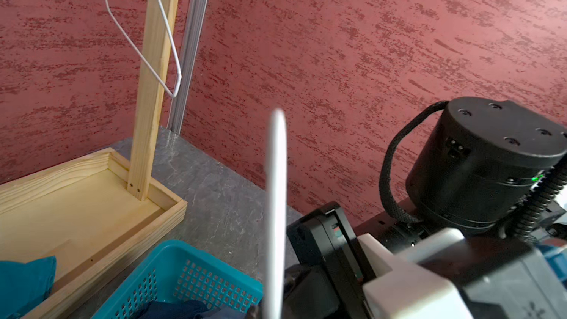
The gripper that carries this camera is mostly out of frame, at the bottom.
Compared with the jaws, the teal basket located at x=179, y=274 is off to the left.
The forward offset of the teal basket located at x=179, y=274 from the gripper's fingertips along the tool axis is 25.5 centimeters.
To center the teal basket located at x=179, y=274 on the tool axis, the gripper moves 15.4 centimeters to the left and 25.6 centimeters down.
